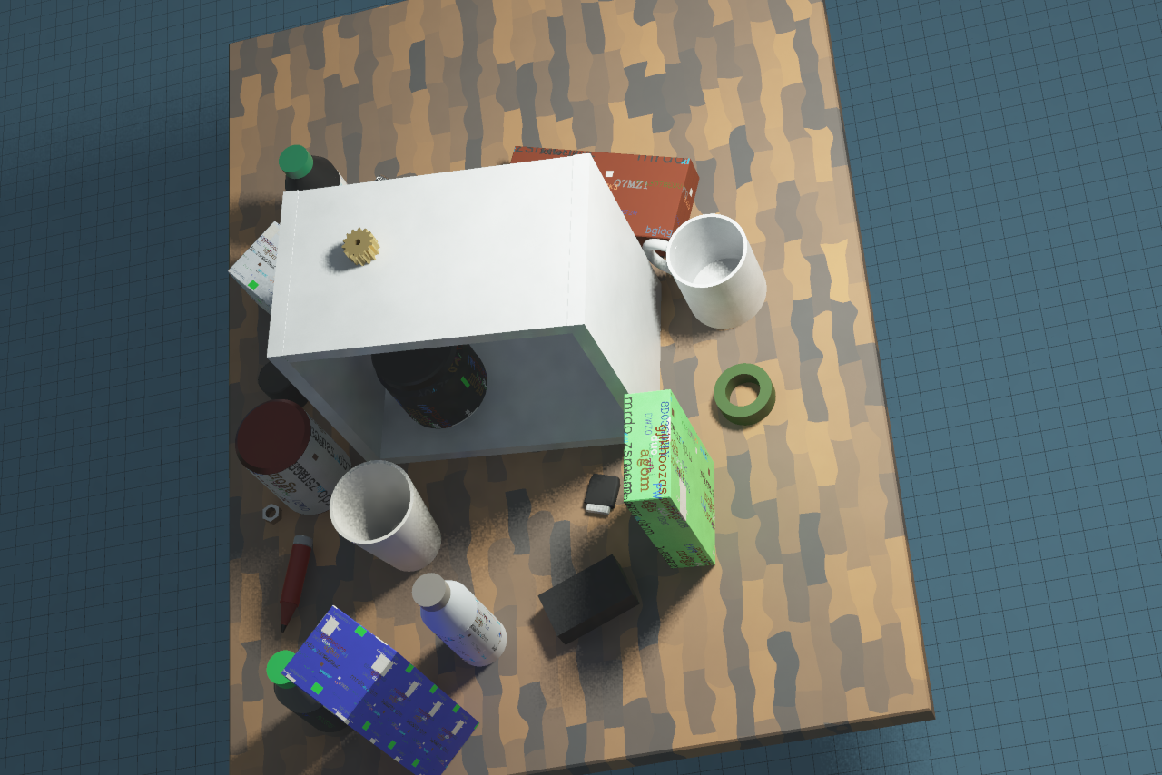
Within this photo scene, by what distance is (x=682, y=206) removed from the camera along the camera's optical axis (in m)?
2.019

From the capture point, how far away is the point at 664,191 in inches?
79.47

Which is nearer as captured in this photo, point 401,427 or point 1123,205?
point 401,427

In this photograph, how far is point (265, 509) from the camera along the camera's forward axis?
203.3 cm

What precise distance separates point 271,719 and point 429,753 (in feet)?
0.606

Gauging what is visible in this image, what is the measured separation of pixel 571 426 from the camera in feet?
6.463

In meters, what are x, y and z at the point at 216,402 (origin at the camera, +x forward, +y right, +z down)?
(3.141, -0.532, 0.022)

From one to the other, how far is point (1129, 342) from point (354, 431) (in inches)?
48.51

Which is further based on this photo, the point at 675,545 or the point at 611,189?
the point at 611,189

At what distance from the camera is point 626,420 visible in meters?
1.789

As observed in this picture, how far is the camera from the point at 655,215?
6.596ft

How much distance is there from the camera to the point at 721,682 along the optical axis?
184.2 centimetres

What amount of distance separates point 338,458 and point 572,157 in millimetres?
384

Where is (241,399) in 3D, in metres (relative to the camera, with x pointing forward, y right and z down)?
(2.103, -0.331, 0.012)

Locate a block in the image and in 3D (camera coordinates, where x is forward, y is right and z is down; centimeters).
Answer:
(588, 599), at (188.2, 0.7, 18.5)

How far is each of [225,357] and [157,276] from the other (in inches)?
7.80

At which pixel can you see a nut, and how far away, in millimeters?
(269, 510), 2036 millimeters

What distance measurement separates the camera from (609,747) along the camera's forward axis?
184.6cm

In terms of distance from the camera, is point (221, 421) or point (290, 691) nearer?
point (290, 691)
